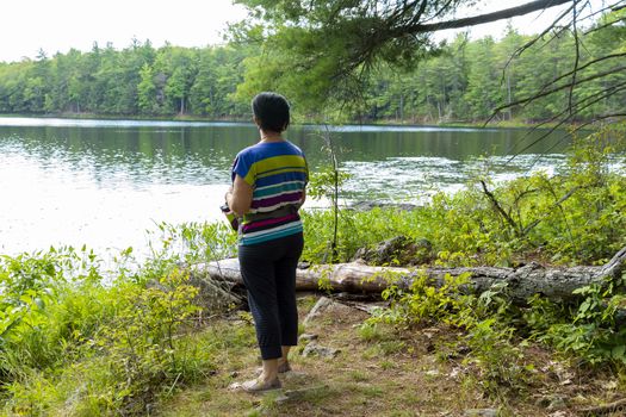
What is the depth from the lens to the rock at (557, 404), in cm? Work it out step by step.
Opposite edges: (547, 405), (565, 405)
Actual size across the view ≈ 9.1 cm
Apparent size = 565 − 547 = 18 px
Focal length ≈ 560 px
Depth = focal length × actual size ÷ apparent size = 560 × 9.1 ÷ 18 = 283.1 cm
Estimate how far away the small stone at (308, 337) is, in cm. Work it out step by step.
Opposite edges: (298, 337), (318, 336)
Actual size across the view ≈ 14.7 cm
Apparent size = √((318 − 298)² + (337 − 336)²) = 20 px
Depth = focal length × actual size ÷ apparent size = 560 × 14.7 ÷ 20 = 411.6 cm
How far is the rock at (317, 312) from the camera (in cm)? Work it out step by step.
Opposite edges: (328, 297), (303, 324)
Actual size across the view ≈ 31.1 cm
Apparent size = √((328 − 303)² + (324 − 297)²) = 37 px
Depth = focal length × actual size ÷ apparent size = 560 × 31.1 ÷ 37 = 470.7 cm
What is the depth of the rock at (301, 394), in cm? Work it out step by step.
Opposite edges: (275, 398), (327, 391)
Actual size across the view ≈ 29.8 cm
Apparent size = √((327 − 275)² + (398 − 391)²) = 52 px
Depth = focal length × actual size ÷ apparent size = 560 × 29.8 ÷ 52 = 320.9 cm
